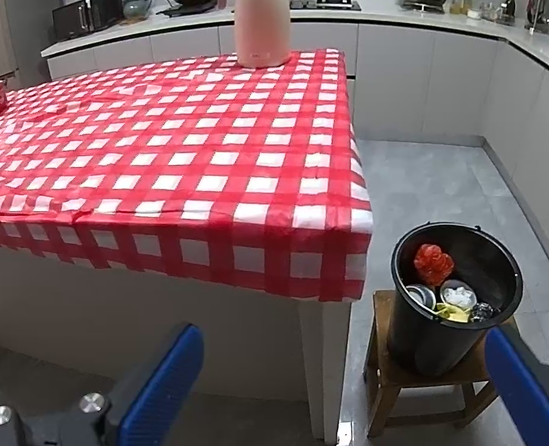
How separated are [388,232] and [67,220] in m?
1.423

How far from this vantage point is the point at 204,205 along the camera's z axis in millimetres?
406

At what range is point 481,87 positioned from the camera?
1.837 meters

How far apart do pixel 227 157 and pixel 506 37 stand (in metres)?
1.978

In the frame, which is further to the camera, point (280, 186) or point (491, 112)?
point (491, 112)

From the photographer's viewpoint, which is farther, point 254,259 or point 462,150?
point 462,150

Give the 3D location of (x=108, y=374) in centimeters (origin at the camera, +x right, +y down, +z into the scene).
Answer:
(-62.7, 53.6, 115.2)

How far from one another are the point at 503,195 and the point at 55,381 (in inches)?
93.06

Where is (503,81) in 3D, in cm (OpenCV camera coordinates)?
(127.4, -82.8, 166.0)

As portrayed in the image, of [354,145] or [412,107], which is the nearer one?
[354,145]

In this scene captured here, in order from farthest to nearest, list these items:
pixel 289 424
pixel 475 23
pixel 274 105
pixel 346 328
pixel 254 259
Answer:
pixel 475 23
pixel 289 424
pixel 274 105
pixel 346 328
pixel 254 259

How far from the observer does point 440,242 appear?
65.7 cm

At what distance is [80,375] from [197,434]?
0.543m

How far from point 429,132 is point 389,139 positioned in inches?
10.47

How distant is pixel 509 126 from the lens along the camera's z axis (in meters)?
1.671

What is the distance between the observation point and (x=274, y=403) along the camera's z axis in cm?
106.8

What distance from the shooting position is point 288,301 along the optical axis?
0.704m

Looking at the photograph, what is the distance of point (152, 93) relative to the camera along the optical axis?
0.723m

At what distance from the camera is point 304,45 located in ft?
6.107

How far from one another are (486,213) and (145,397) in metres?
1.913

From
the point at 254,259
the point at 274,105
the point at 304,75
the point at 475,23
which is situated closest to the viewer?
the point at 254,259

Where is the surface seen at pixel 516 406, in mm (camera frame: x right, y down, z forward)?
(67, 54, 77)

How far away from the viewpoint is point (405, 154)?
2079 millimetres
